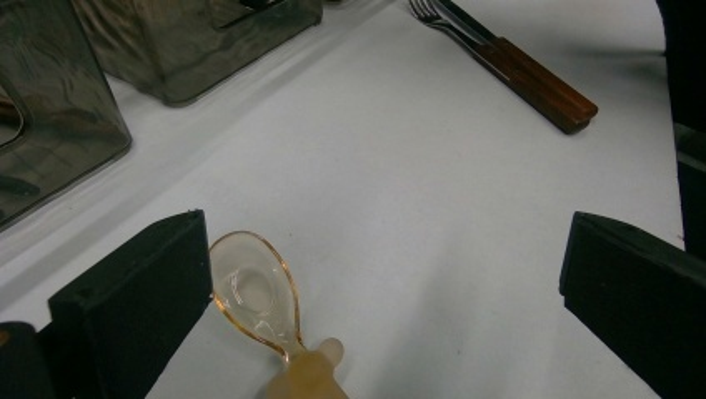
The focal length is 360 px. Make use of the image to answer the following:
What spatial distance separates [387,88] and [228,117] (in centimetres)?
10.1

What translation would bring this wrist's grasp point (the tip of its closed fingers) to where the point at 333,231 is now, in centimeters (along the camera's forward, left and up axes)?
(4.8, 1.8, -0.7)

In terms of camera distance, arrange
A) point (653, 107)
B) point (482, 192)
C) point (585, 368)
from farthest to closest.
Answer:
point (653, 107), point (482, 192), point (585, 368)

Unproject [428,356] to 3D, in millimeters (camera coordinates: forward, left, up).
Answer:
(132, -28, -58)

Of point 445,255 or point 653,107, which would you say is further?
point 653,107

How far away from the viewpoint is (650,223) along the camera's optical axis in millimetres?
186

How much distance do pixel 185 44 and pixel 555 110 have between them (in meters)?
0.22

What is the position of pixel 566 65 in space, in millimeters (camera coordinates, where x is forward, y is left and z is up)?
(283, -168, 106)

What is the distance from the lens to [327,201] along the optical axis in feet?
0.56

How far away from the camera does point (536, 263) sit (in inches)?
6.42

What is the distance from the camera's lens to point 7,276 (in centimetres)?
13.3

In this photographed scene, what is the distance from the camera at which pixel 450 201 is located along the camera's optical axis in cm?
18.1

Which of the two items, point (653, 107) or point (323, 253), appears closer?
point (323, 253)

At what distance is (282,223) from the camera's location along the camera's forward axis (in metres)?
0.16

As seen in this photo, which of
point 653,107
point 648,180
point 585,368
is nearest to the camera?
point 585,368

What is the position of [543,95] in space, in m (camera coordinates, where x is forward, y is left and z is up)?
(0.232, -0.123, 0.067)

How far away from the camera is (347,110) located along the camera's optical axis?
217 mm

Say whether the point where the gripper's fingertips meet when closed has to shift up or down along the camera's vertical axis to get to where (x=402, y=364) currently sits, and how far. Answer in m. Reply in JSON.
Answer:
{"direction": "down", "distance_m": 0.052}

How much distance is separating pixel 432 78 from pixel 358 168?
105 millimetres

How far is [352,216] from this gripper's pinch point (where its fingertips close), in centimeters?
5.5

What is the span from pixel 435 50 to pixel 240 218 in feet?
0.66

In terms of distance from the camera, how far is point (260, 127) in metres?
0.20

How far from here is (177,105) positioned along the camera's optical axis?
0.20 meters

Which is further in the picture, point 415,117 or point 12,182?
point 415,117

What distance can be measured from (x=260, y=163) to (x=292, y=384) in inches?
4.22

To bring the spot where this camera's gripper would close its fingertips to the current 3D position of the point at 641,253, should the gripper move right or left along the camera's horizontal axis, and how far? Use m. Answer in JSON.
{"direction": "right", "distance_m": 0.040}

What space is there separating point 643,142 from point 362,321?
0.731 ft
